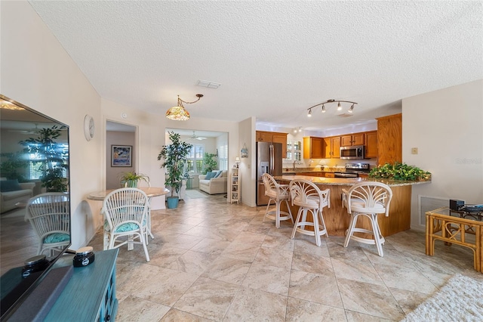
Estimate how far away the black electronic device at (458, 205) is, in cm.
263.9
